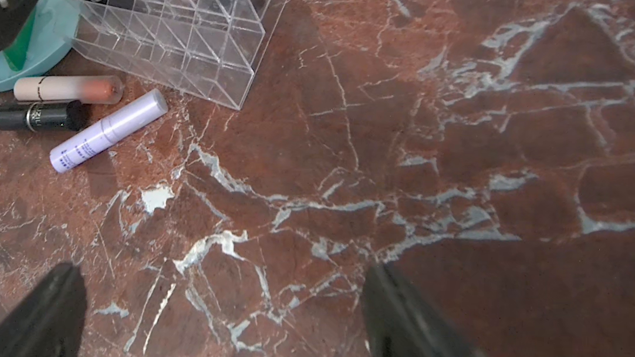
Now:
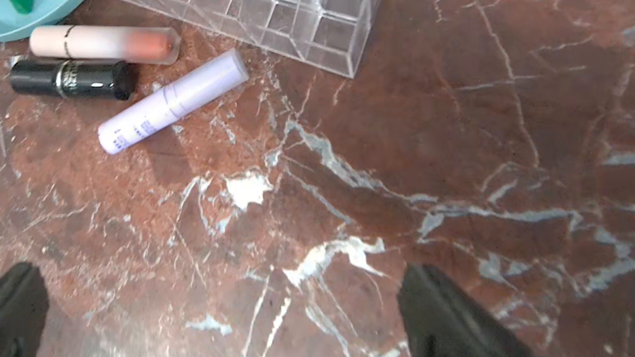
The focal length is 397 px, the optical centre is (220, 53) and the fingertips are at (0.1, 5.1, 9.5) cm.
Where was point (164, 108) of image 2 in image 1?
[100, 134]
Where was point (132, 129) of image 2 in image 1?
[75, 150]
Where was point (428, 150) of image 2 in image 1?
[285, 161]
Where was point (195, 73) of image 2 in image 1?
[126, 108]
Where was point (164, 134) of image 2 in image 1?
[101, 158]
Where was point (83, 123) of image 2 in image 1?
[44, 152]
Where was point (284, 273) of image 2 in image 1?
[174, 263]
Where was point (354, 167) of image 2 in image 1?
[233, 176]
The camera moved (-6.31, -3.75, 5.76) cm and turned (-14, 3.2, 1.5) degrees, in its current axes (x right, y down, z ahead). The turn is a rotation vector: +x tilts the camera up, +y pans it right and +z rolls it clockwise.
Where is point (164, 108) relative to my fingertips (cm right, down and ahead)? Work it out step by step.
Match in image 1: (100, 134)
Lens distortion: small
With the camera's turn undone = (100, 134) rotated by (14, -3.2, -1.5) degrees = (79, 40)
Parallax in x = 79 - 164 = -85 px
Pixels from centre = 79 - 220 = -141 px
Depth = (focal length * move right - pixels from centre * move ahead) / parallax = (397 * (-6.31) - (-141) * 5.76) / (-85) = (-2505.07 - (-812.16)) / (-85) = -1692.91 / (-85) = 19.9 cm
Right of the camera ~ -2.8 cm
Down from the camera ~ 2.6 cm
From the fingertips = (right, down, depth) - fingertips = (-2.8, 2.6, 19.9) - (0.1, 5.1, 9.5) = (-2.9, -2.5, 10.4) cm
Between the fingers? no
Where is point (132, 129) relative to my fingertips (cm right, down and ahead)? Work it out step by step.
Match in image 1: (75, 150)
Lens distortion: small
With the camera's turn undone = (75, 150) rotated by (14, -3.2, -1.5) degrees = (55, 56)
Parallax in x = 55 - 132 = -77 px
Pixels from centre = 55 - 220 = -165 px
Depth = (focal length * move right - pixels from centre * move ahead) / parallax = (397 * (-6.31) - (-165) * 5.76) / (-77) = (-2505.07 - (-950.4)) / (-77) = -1554.67 / (-77) = 20.2 cm
Right of the camera ~ -4.5 cm
Down from the camera ~ 3.6 cm
From the fingertips = (right, down, depth) - fingertips = (-4.5, 3.6, 20.2) - (0.1, 5.1, 9.5) = (-4.6, -1.5, 10.7) cm
Between the fingers? no
